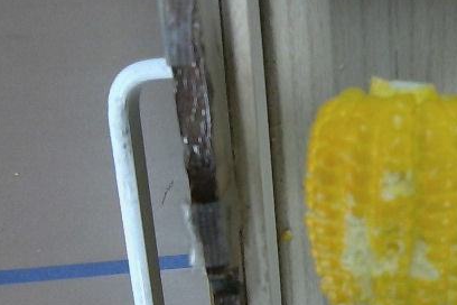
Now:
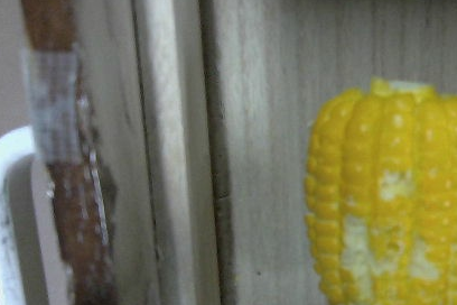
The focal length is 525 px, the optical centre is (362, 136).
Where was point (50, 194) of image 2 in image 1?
[174, 90]
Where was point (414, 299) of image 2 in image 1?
moved
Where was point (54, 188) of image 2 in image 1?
[177, 85]
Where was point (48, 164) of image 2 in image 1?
[174, 68]
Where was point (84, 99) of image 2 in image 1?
[197, 23]
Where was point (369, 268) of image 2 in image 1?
moved
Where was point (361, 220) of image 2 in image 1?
moved
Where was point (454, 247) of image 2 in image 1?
moved
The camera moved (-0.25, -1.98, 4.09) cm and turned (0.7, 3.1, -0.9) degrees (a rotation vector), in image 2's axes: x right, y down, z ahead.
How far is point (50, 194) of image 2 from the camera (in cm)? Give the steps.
In image 1: (174, 90)
Lens distortion: small
Without the rotation = (174, 90) rotated by (-0.7, -3.1, 0.9) degrees = (142, 92)
Shift in y = 92 - 194 = -102 px
Pixels from centre = 92 - 136 = -44 px
Depth = (focal length * move down - pixels from centre * move ahead) / shift = (525 * (-1.98) - (-44) * 4.09) / (-102) = (-1039.5 - (-179.96)) / (-102) = -859.54 / (-102) = 8.4 cm
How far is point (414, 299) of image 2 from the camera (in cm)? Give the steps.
In image 1: it moved, so can't triangulate
Estimated depth: about 11.6 cm
